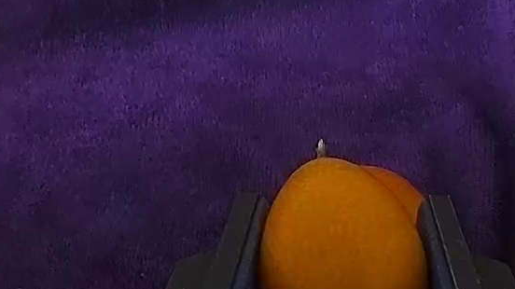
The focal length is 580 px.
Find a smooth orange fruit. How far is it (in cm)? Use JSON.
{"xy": [340, 248], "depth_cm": 9.9}
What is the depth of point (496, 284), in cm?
9.1
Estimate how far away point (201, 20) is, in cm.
23.4
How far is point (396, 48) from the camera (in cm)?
21.4
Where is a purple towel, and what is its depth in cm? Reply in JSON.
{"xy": [44, 139], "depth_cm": 19.5}
